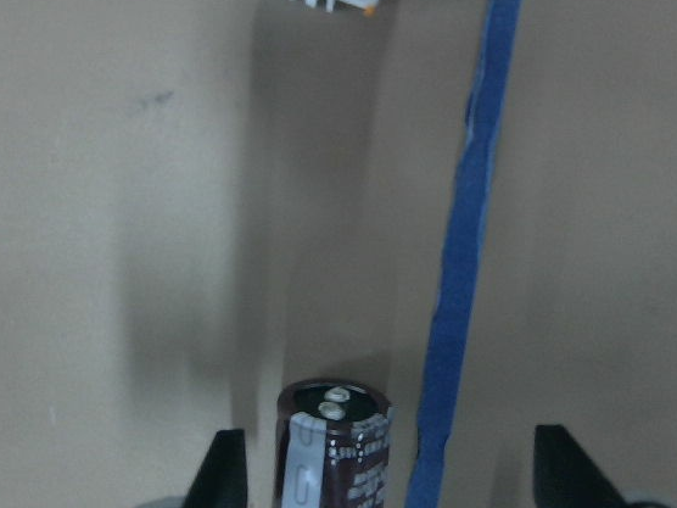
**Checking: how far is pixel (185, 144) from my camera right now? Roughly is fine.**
roughly 0.15 metres

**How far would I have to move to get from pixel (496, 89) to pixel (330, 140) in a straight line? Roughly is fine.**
roughly 0.05 metres

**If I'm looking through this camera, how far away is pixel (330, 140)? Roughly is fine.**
roughly 0.15 metres

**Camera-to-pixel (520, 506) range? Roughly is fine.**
roughly 0.17 metres

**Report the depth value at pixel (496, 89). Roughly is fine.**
roughly 0.15 metres

